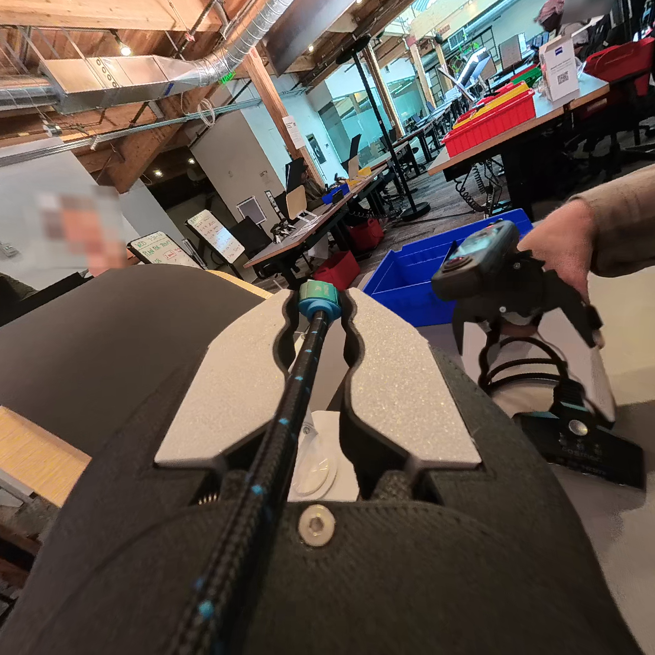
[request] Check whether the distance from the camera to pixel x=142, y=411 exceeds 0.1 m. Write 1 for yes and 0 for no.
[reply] 0
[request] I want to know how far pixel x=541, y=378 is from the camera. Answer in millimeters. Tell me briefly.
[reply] Pixel x=541, y=378 appears at a camera distance of 388 mm.
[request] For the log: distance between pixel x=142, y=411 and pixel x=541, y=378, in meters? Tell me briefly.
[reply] distance from pixel x=142, y=411 to pixel x=541, y=378 is roughly 0.448 m
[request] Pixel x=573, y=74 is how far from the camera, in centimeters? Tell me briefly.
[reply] From the viewpoint of this photo, pixel x=573, y=74 is 139.7 cm away.
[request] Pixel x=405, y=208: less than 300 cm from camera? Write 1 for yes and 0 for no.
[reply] 0
